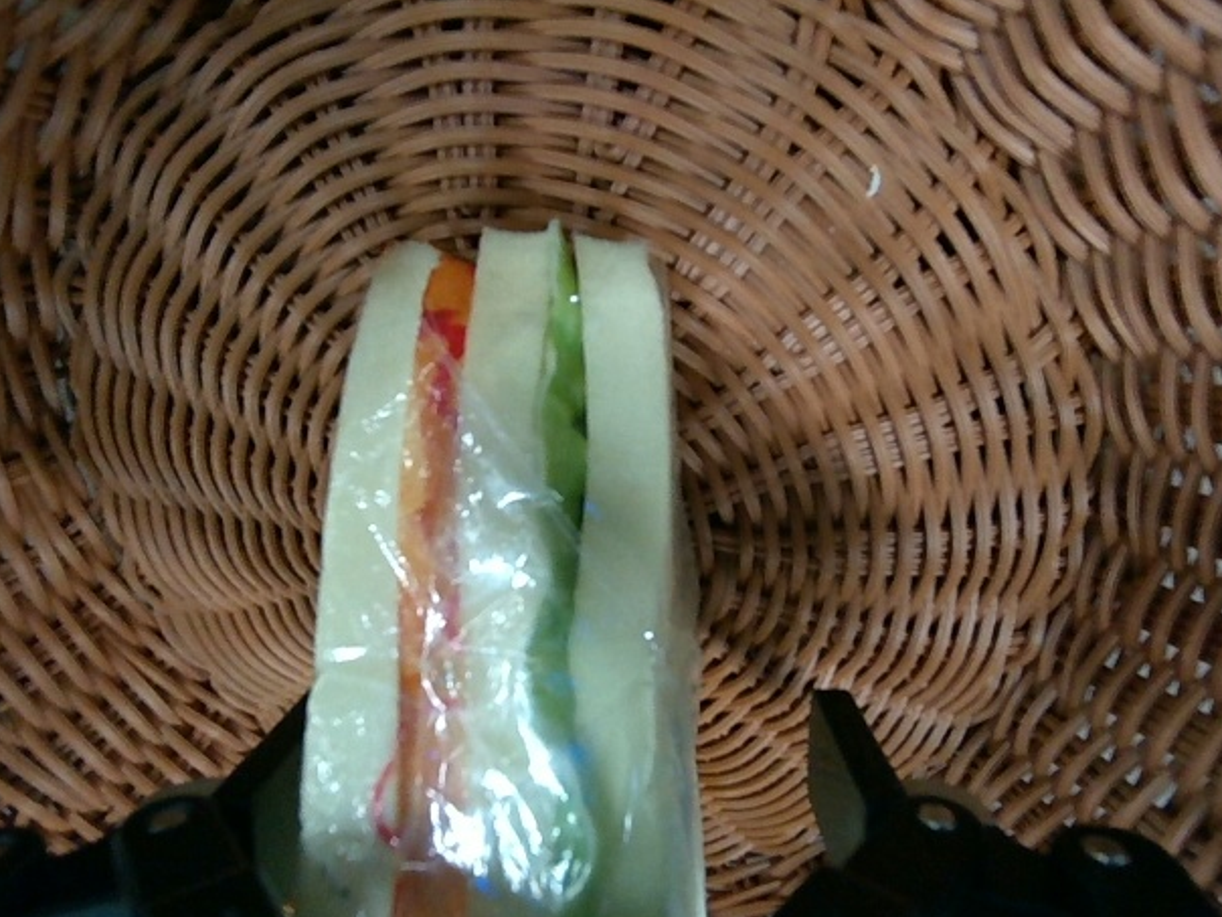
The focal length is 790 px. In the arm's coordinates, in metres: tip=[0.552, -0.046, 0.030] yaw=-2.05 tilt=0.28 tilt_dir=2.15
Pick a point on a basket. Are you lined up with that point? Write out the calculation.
Basket: at (955, 197)
Where the gripper would land: (600, 654)
Error right in the picture ≈ 0.062 m
Error up in the picture ≈ 0.099 m
Picture right, in the arm's axes = (cos(yaw), sin(yaw)) = (cos(-2.05), sin(-2.05)) = (-0.461, -0.887)
Picture up, in the arm's axes = (-sin(yaw), cos(yaw)) = (0.887, -0.461)
Move = error right × picture right + error up × picture up = 0.062 × (-0.461, -0.887) + 0.099 × (0.887, -0.461) = (0.059, -0.101) m
Target = tip + move = (0.552, -0.046) + (0.059, -0.101) = (0.611, -0.147) m
Length of the move = √(0.059² + (-0.101)²) = 0.117 m
Lined up (within 0.02 m)? 0.117 ≥ 0.02, so no
